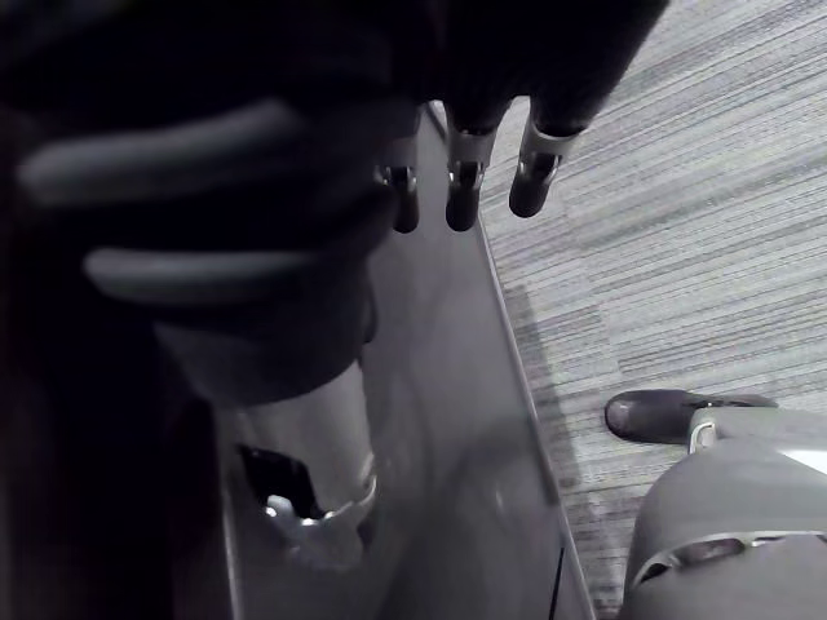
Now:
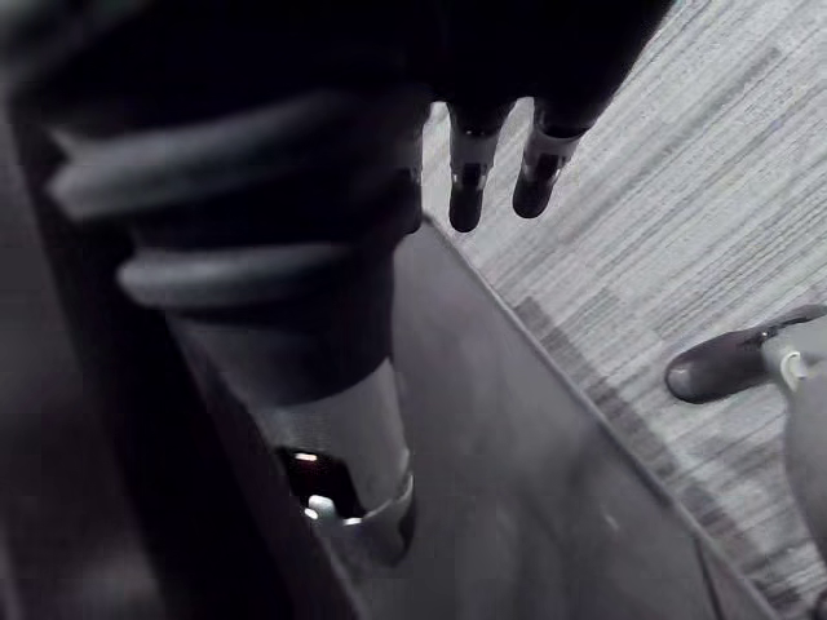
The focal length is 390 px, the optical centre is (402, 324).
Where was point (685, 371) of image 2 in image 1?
[626, 407]
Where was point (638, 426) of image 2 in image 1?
[563, 438]
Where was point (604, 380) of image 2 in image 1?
[553, 386]
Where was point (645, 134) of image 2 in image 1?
[701, 176]
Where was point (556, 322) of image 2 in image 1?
[536, 318]
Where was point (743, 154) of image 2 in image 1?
[777, 235]
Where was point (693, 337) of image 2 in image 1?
[648, 381]
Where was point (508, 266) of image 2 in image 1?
[516, 248]
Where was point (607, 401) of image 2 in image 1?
[547, 406]
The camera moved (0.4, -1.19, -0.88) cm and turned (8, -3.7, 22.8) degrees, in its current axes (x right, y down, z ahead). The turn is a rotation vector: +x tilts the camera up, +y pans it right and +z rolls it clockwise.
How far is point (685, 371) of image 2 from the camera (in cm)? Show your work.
In image 1: (626, 407)
Lens distortion: small
Without the rotation = (626, 407) rotated by (-8, 3.7, -22.8) degrees = (693, 363)
Disparity in x = 693 − 685 = 8 px, too small to triangulate
Depth by eye ≈ 50.0 cm
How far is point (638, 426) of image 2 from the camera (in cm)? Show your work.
In image 1: (563, 438)
Lens distortion: small
Without the rotation = (563, 438) rotated by (-8, 3.7, -22.8) degrees = (646, 420)
Disparity in x = 646 − 638 = 8 px, too small to triangulate
Depth by eye ≈ 53.9 cm
